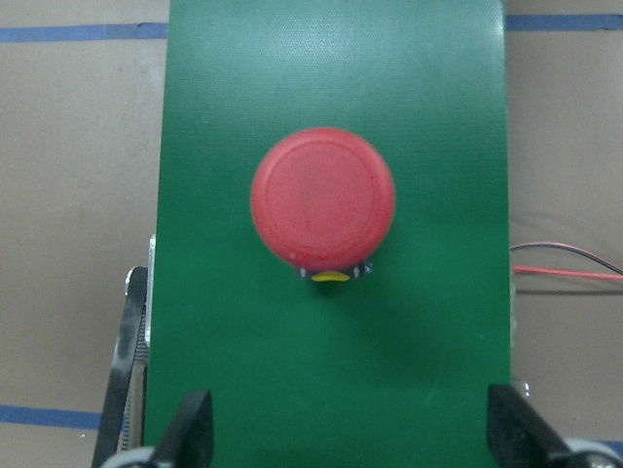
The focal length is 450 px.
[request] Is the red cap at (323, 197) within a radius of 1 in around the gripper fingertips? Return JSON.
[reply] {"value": false}
